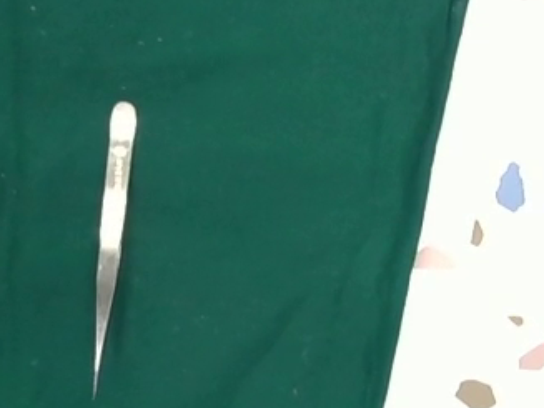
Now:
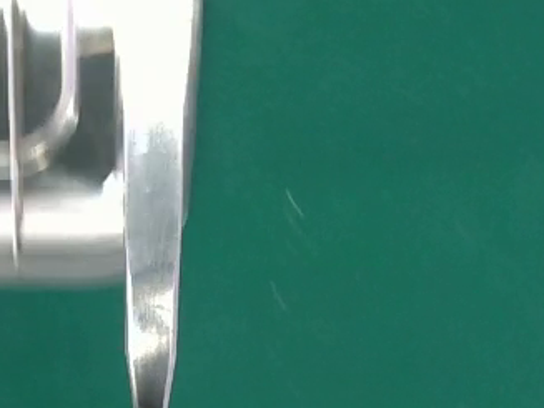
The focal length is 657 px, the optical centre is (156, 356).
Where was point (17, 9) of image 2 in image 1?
out of view
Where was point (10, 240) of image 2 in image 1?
out of view
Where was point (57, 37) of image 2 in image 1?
out of view
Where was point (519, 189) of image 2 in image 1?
out of view
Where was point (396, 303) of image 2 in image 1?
out of view
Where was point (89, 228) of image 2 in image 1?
out of view
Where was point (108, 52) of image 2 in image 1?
out of view
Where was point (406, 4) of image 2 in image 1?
out of view
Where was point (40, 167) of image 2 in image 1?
out of view
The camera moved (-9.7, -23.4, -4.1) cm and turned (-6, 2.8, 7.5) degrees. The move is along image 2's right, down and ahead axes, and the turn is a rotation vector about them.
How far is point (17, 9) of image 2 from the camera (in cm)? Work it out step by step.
In image 1: out of view, so can't triangulate
Estimated depth ≈ 20.1 cm
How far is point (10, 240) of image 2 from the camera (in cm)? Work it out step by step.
In image 1: out of view, so can't triangulate
Estimated depth ≈ 23.4 cm
